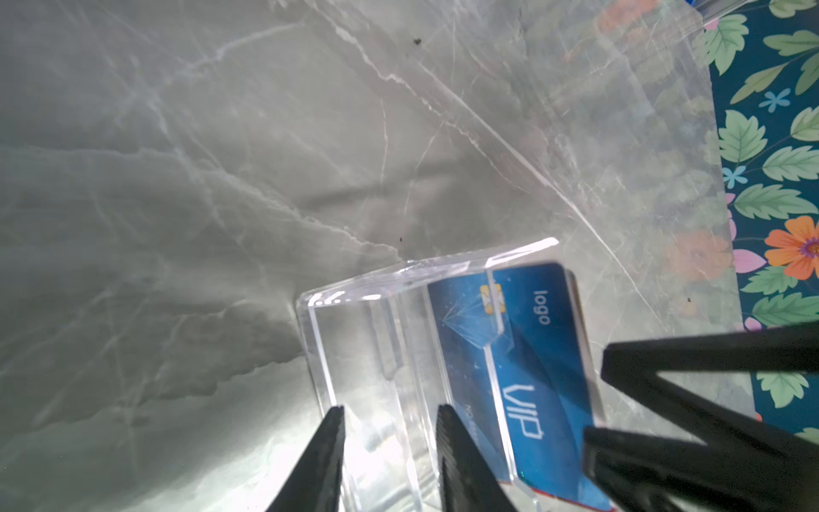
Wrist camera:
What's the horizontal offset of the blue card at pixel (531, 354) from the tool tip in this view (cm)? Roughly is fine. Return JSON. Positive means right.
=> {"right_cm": 5}
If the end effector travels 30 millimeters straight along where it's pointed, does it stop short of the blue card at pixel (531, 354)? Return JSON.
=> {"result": false}
